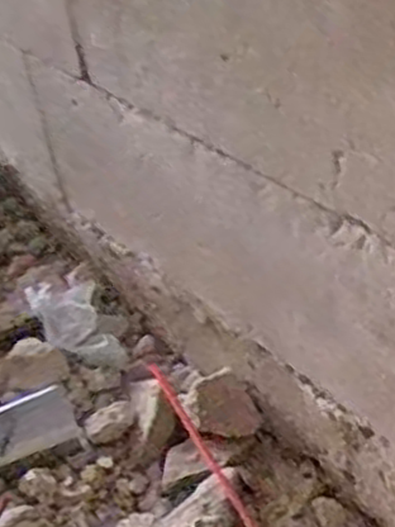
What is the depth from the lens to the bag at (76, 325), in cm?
100.2
